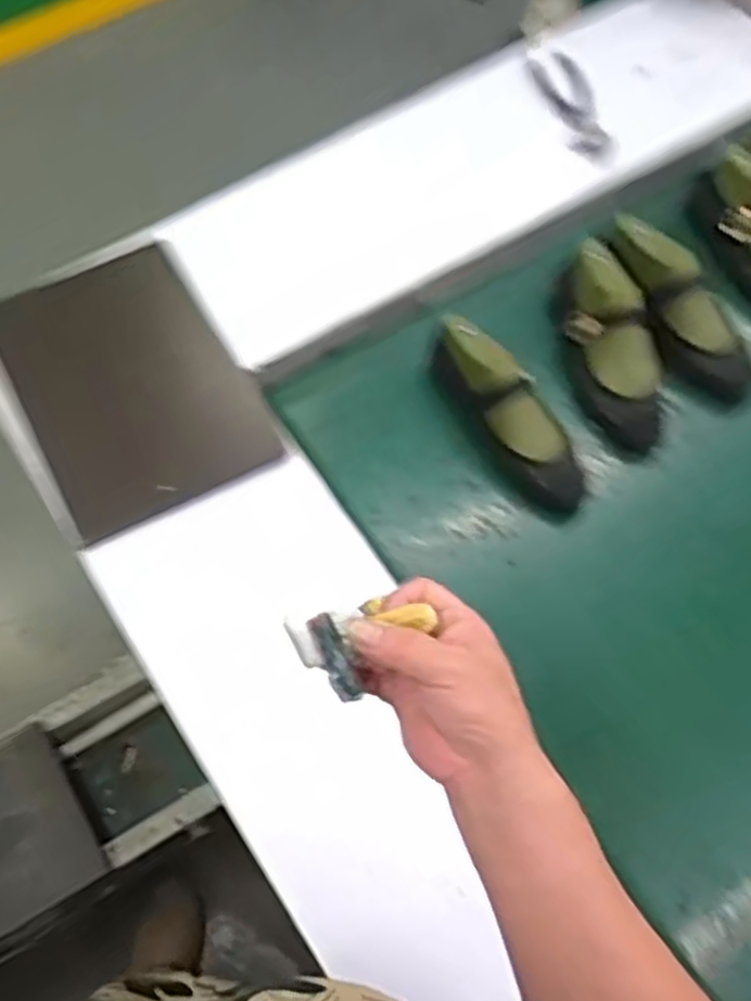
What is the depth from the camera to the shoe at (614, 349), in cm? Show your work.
Edge pixels: (582, 244), (640, 459)
Real span across the view ≈ 24.4 cm
Span in the image = √((640 - 582)² + (459 - 244)²) = 223 px
Focal length ≈ 850 px
Depth = focal length × real span / span in the image = 850 × 24.4 / 223 = 93.0 cm
